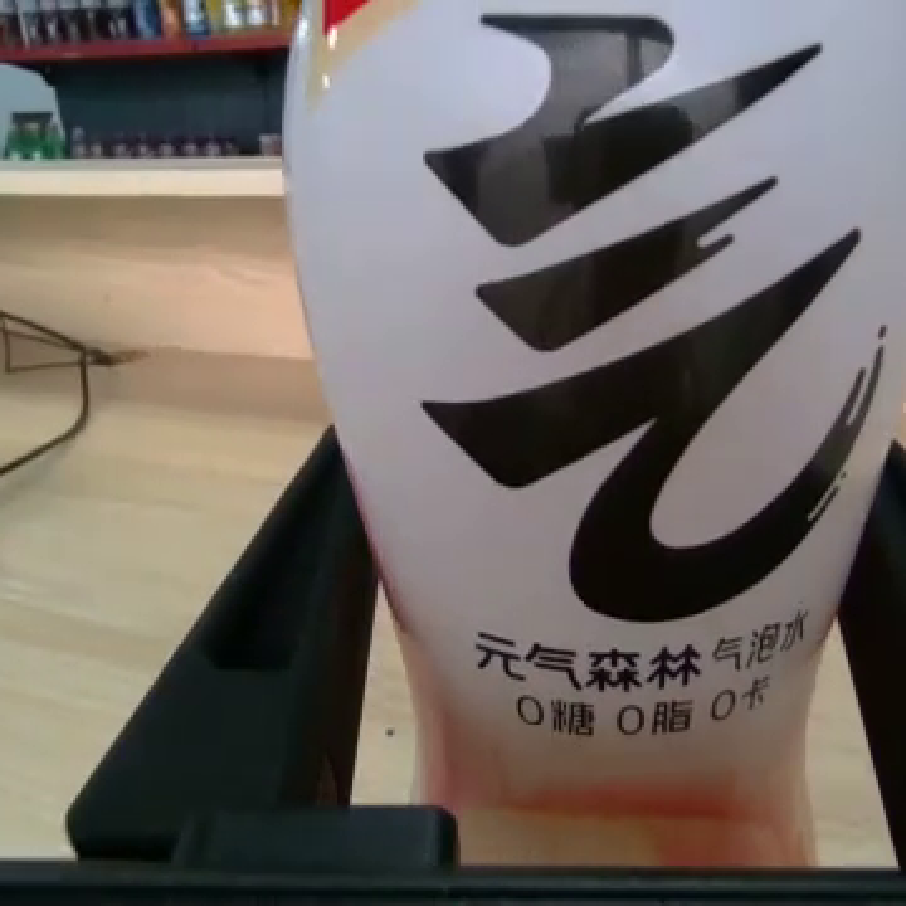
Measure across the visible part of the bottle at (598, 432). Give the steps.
True size ~ 5.7 cm
Edge pixels: (338, 432), (894, 432)
Size in the image = 894 - 338 = 556 px
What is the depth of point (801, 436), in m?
0.077
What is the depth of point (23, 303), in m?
0.816
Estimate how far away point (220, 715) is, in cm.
7.3
